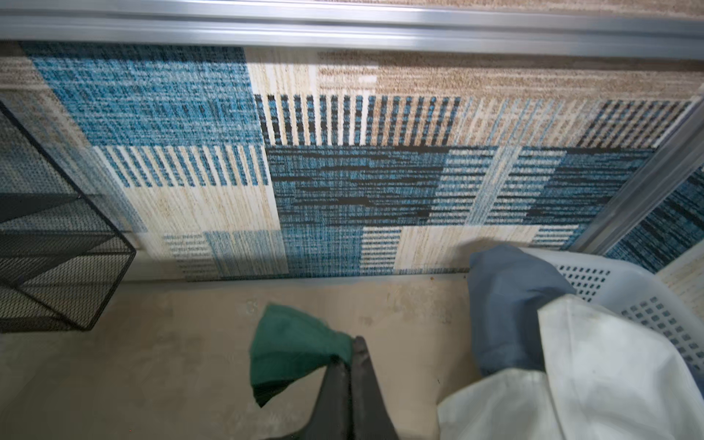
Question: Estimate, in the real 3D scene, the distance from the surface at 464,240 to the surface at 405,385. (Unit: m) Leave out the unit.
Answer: 0.252

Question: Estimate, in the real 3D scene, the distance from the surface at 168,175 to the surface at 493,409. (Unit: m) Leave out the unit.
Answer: 0.478

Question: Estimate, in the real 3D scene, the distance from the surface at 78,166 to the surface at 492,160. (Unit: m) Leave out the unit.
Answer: 0.568

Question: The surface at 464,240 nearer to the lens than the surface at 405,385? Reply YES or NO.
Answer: NO

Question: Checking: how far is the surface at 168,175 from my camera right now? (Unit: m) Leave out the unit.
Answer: 0.345

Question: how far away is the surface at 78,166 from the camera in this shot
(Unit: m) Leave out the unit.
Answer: 0.328

